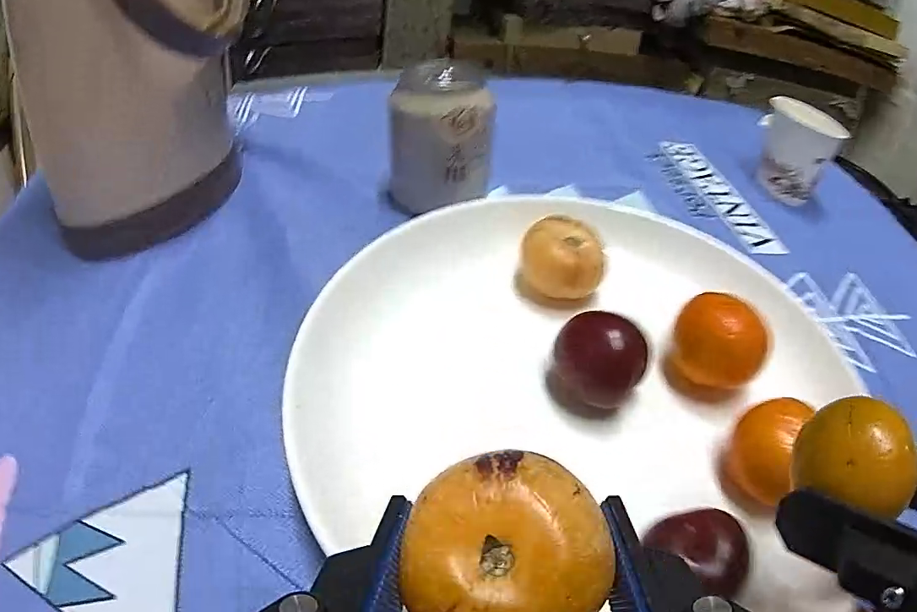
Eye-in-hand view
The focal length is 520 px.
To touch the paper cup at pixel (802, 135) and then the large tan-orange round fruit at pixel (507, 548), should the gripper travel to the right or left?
left

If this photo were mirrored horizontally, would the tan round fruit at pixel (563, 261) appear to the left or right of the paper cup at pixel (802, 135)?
right

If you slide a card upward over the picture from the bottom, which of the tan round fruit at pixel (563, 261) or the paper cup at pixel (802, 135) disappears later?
the paper cup

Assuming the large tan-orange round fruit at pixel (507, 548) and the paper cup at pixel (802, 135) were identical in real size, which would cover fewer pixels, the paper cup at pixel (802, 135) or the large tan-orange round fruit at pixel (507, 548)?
the paper cup

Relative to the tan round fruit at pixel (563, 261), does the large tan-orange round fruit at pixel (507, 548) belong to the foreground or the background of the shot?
the foreground

